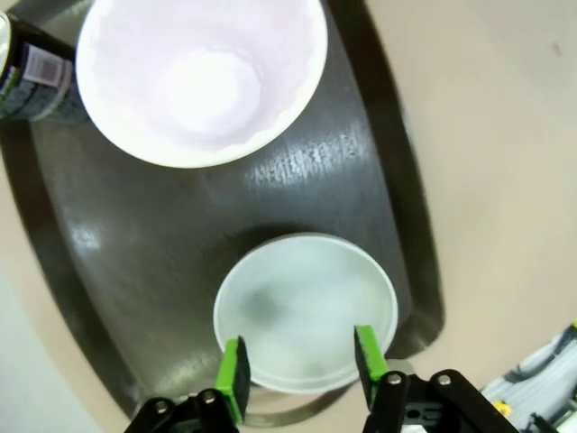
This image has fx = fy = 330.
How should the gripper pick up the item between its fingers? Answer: Close the fingers gently on its rim and keep it level while lifting.
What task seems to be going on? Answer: Grasping or placing a round dish
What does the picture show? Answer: A gripper with green-tipped fingers reaches over a dark tray holding a white bowl, a pale round dish or lid and a dark can.
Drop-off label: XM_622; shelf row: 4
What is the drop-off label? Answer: The drop-off label is XM_622.
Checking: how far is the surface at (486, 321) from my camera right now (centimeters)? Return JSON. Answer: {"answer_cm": 29.3}
